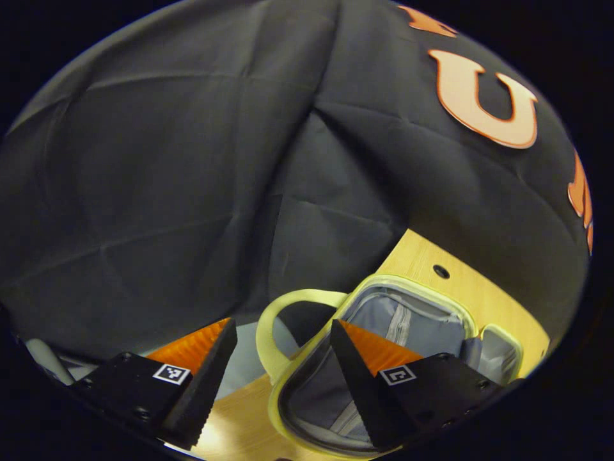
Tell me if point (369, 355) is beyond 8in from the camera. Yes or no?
No
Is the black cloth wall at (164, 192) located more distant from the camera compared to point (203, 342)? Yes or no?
Yes
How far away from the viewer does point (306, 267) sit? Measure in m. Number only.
0.750
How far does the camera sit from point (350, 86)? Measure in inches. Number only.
18.1
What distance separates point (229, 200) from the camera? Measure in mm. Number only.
498
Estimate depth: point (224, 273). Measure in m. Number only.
0.615
